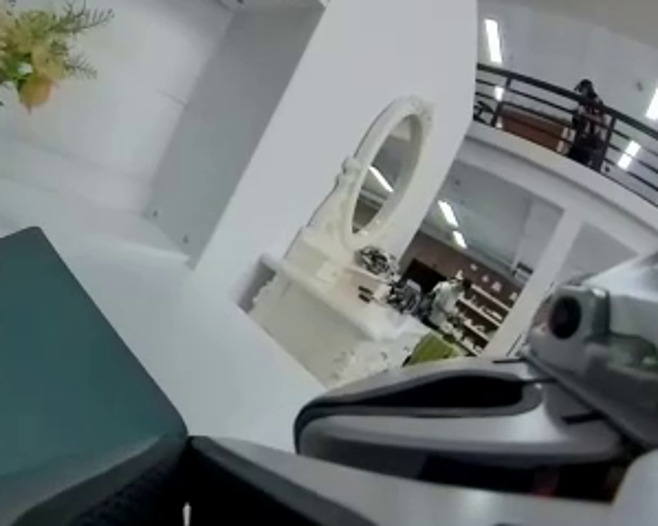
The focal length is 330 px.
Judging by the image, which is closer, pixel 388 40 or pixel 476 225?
pixel 388 40

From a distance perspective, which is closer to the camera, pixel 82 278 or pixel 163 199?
pixel 82 278

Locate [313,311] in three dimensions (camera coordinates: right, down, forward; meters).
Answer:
(-0.045, 0.154, 1.089)

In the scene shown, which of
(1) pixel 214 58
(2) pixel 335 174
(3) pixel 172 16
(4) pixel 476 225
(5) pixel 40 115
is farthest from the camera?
(4) pixel 476 225

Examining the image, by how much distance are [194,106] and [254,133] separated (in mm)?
191

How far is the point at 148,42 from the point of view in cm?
49.7

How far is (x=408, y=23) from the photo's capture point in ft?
3.737

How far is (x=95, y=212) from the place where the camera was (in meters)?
0.480

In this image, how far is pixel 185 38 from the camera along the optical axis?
554 mm

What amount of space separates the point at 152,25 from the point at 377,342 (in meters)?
1.019

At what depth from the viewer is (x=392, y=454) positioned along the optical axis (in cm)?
10.0

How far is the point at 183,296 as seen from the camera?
1.383 feet

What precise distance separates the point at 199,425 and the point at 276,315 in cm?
92.1

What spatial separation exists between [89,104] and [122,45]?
129mm

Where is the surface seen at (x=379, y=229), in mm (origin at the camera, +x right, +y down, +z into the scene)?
(240, -154, 1668)

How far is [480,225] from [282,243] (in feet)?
13.980

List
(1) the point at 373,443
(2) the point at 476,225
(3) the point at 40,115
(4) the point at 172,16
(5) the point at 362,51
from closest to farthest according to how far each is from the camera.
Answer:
(1) the point at 373,443 → (3) the point at 40,115 → (4) the point at 172,16 → (5) the point at 362,51 → (2) the point at 476,225

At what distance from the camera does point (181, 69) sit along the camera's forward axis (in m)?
0.579

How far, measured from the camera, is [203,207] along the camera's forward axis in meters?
0.565

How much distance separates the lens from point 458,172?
462.1cm

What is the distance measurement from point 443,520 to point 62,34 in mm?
328

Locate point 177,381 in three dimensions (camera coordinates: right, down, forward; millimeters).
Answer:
(-124, 106, 257)

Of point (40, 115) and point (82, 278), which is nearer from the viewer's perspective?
point (82, 278)
